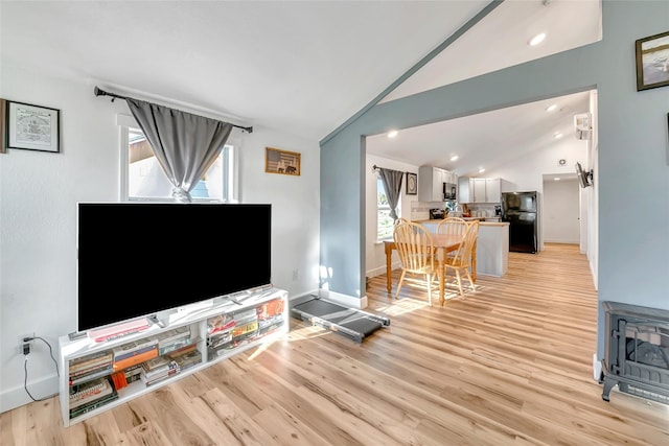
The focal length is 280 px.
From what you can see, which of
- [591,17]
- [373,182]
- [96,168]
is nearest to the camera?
[96,168]

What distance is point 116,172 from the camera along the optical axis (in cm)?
208

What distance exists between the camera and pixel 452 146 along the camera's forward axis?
5.50 m

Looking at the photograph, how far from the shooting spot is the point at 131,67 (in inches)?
75.8

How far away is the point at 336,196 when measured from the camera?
3.52m

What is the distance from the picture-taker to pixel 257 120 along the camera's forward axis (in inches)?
114

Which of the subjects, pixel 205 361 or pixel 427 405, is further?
pixel 205 361

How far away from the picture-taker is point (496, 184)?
7.77m

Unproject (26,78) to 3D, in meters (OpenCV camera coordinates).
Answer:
(-1.93, -0.90, 1.74)

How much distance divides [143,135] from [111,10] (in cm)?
85

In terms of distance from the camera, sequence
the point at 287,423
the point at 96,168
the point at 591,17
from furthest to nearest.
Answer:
the point at 591,17 > the point at 96,168 > the point at 287,423

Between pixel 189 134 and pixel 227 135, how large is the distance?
0.34 metres

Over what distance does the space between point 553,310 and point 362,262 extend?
7.46 feet

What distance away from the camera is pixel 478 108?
96.9 inches

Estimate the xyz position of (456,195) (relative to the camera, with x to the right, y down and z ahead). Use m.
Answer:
(3.21, -0.72, 7.33)

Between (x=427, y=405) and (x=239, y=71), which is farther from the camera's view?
(x=239, y=71)

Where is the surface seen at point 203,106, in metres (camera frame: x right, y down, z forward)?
(-1.18, -1.05, 2.50)

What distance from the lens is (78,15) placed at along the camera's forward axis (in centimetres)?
156

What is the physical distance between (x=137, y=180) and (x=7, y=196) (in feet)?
2.33

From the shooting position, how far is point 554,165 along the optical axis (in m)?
7.17

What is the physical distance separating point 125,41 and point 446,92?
2.52 meters

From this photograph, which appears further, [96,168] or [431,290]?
[431,290]

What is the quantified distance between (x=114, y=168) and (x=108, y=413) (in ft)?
5.34
